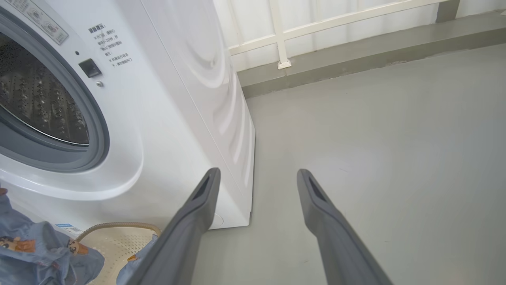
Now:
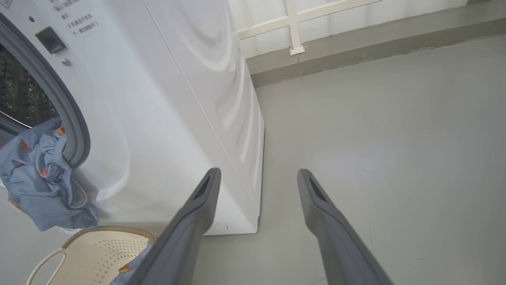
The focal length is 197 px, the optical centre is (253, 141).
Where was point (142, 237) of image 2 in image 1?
[148, 230]
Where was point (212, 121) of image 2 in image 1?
[210, 128]
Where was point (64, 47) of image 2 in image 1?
[100, 73]
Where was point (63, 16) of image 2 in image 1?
[106, 54]
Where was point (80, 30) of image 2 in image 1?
[117, 63]
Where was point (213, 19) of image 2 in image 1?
[210, 45]
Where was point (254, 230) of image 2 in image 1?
[247, 223]
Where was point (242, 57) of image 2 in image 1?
[234, 72]
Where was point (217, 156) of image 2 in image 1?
[215, 158]
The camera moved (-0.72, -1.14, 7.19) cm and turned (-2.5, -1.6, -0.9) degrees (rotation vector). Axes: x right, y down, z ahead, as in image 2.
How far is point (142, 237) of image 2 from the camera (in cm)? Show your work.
Same point in image 1: (148, 230)
Lens distortion: small
With the camera's turn undone = (148, 230) rotated by (2.5, 1.6, 0.9) degrees = (156, 217)
Disparity in y = 217 − 237 = -20 px
Pixels from centre = 217 − 141 = 76 px
Depth = (focal length × move down − pixels from centre × move ahead) / disparity = (197 × (-1.14) − 76 × 7.19) / (-20) = (-224.58 − 546.44) / (-20) = -771.02 / (-20) = 38.6 cm
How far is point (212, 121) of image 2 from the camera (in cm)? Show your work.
Same point in image 1: (210, 128)
Lens distortion: small
With the camera's turn undone = (210, 128) rotated by (2.5, 1.6, 0.9) degrees = (216, 119)
Disparity in x = 216 − 212 = 4 px, too small to triangulate
Estimated depth ≈ 29.3 cm
